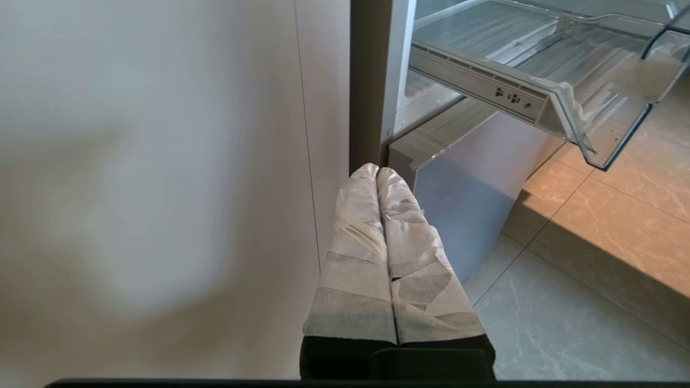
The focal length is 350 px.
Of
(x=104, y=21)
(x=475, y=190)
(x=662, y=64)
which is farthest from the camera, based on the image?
(x=475, y=190)

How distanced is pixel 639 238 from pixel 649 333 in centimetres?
40.2

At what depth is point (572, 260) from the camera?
124.5cm

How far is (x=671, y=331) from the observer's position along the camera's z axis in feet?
3.541

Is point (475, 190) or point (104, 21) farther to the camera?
point (475, 190)

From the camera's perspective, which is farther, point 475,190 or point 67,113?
point 475,190

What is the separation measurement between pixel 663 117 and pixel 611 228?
3.231ft

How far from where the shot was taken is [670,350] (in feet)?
3.413

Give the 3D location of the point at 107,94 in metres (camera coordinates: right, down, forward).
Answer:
(-0.148, -0.065, 0.217)

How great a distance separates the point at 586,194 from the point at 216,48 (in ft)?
5.391

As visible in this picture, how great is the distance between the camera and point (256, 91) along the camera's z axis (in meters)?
0.294

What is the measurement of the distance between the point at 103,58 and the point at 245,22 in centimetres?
9.7

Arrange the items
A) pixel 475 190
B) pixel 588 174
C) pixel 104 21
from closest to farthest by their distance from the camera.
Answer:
pixel 104 21 → pixel 475 190 → pixel 588 174

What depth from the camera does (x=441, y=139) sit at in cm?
46.8

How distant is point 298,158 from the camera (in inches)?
14.96

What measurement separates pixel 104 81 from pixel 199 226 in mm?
149

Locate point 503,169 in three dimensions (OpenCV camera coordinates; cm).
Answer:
(32.6, -5.9, 71.6)

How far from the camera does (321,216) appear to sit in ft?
1.580

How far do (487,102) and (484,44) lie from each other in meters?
0.211

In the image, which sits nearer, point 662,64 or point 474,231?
point 662,64

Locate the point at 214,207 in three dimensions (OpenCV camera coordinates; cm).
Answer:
(-12.1, 0.9, 32.8)

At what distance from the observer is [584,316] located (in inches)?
43.64

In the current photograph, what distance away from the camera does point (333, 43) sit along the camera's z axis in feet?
1.097
